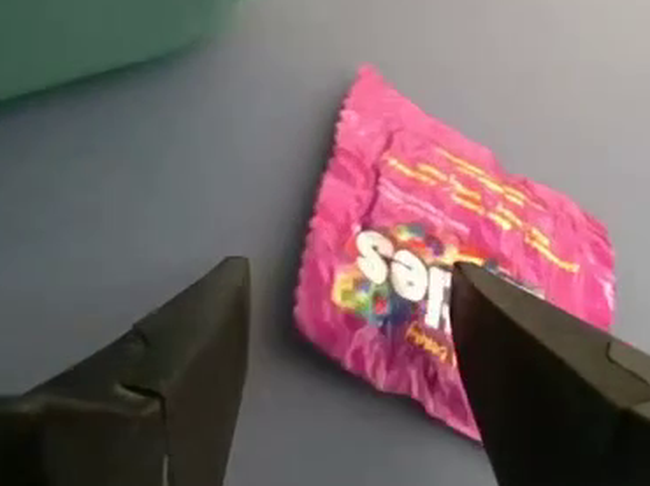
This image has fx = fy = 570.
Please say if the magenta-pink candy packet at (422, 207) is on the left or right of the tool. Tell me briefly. Right, judging by the image.
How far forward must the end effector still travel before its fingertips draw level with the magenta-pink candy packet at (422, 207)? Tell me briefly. Roughly 2.3 cm ahead of the tips.
